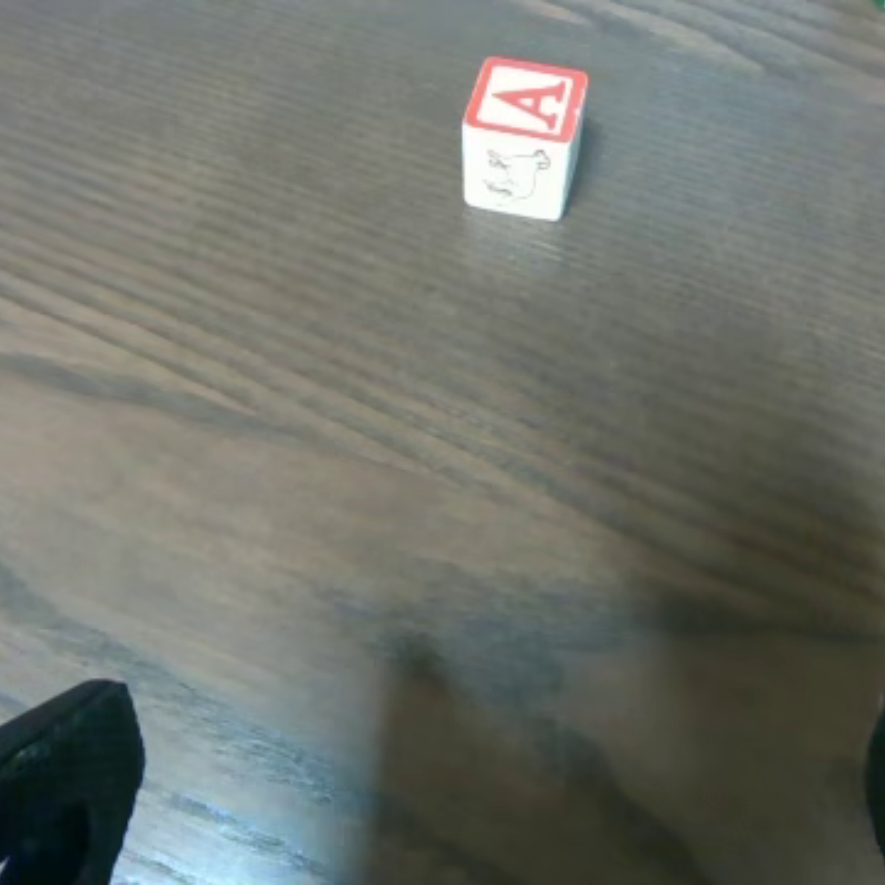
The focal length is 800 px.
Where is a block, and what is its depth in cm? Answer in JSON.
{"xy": [527, 102], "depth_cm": 22.0}
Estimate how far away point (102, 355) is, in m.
0.216
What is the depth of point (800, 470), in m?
0.205
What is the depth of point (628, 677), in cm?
18.1
